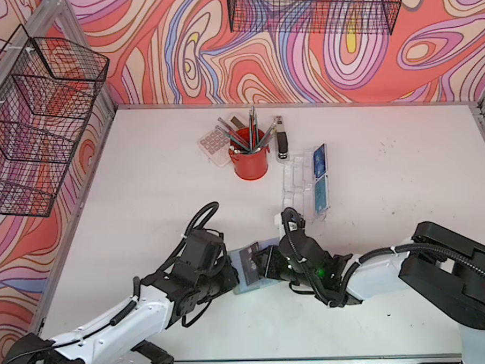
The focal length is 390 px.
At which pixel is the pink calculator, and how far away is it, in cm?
(216, 143), 112.4 cm
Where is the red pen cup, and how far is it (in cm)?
(249, 149), 104.2 cm
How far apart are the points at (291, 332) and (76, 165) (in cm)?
72.0
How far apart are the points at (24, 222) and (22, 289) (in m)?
0.141
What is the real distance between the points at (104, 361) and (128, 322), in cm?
5.1
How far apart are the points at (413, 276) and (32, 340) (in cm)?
46.1
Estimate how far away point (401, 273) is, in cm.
52.5
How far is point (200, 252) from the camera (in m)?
0.681
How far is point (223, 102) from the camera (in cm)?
127.3
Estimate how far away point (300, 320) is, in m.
0.835
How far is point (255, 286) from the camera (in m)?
0.869
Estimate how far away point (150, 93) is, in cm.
124.6
